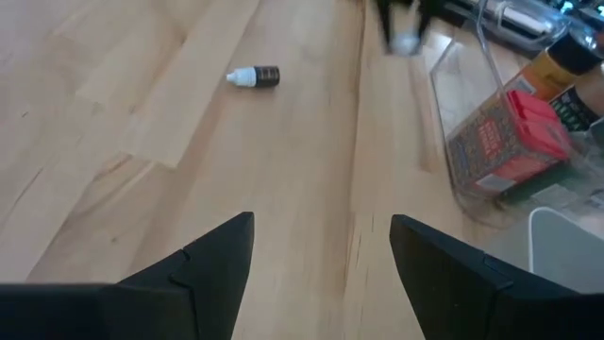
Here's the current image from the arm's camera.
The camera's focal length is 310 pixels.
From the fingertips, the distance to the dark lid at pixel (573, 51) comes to 34.8 cm.
